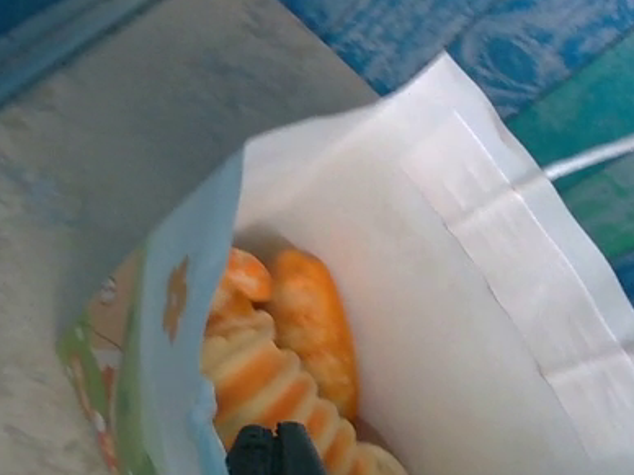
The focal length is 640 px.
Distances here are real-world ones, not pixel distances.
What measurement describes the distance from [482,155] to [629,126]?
1.376ft

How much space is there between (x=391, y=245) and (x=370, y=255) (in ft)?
0.050

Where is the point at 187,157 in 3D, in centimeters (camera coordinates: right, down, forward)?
(-10.3, -6.3, 49.8)

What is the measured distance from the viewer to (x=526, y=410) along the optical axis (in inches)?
11.34

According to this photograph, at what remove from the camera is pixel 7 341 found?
0.369 metres

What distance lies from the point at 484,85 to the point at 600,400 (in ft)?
1.411

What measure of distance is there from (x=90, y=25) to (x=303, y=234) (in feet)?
1.022

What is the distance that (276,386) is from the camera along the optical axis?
277 millimetres

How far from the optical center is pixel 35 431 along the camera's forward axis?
358 mm

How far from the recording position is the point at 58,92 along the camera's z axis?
45.9cm

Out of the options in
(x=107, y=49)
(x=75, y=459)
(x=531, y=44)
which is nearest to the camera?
(x=75, y=459)

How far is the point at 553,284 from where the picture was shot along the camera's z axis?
260mm

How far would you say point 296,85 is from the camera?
0.600 m

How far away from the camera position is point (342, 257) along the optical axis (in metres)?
0.322

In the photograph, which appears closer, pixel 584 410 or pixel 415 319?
pixel 584 410

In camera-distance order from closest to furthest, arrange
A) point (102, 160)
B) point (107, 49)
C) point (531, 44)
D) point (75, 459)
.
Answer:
point (75, 459), point (102, 160), point (107, 49), point (531, 44)

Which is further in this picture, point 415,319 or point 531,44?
point 531,44

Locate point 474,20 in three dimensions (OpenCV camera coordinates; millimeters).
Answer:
(144, -200, 596)

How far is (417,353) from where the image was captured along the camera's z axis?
32.1 centimetres

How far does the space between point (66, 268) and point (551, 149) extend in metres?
0.473

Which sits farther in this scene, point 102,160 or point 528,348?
point 102,160

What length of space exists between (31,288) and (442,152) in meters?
0.273

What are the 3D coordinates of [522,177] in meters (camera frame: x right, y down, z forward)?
(0.078, -0.023, 0.251)
